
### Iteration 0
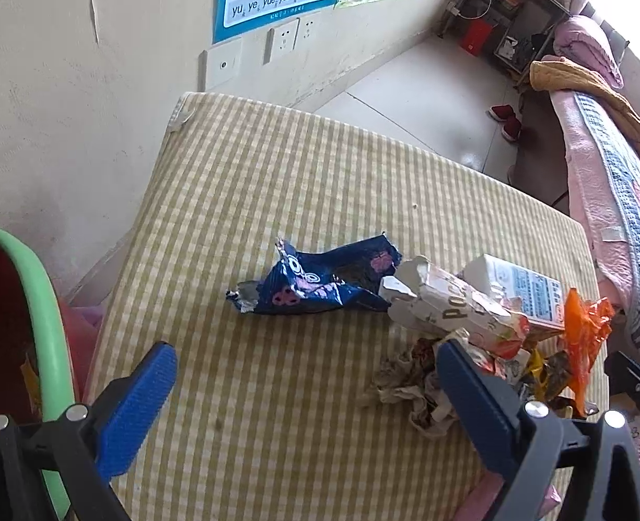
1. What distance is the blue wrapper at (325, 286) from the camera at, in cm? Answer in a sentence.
The blue wrapper at (325, 286) sits about 18.9 cm away.

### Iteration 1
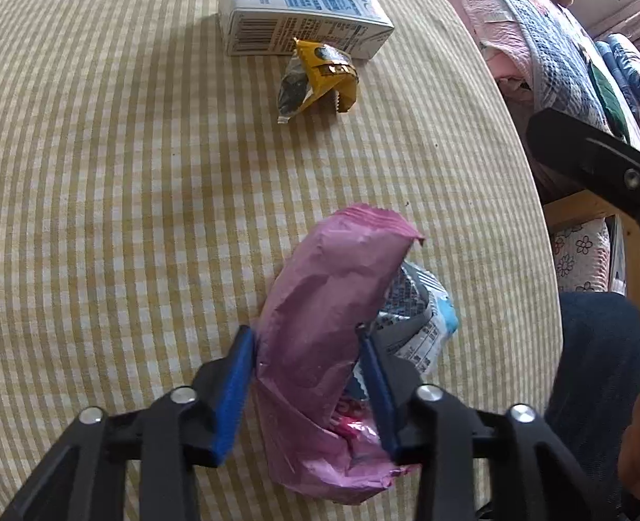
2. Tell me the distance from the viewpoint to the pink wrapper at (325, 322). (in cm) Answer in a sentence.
I'd say 11.6 cm.
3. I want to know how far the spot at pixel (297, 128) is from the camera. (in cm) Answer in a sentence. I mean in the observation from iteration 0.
That's 28.6 cm.
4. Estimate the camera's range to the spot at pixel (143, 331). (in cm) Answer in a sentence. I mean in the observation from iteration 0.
The depth is 18.1 cm.
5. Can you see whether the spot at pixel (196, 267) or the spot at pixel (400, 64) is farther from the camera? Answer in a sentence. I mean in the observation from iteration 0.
The spot at pixel (400, 64) is the more distant one.
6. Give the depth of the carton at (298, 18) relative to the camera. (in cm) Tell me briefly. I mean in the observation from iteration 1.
Maybe 14.9 cm.
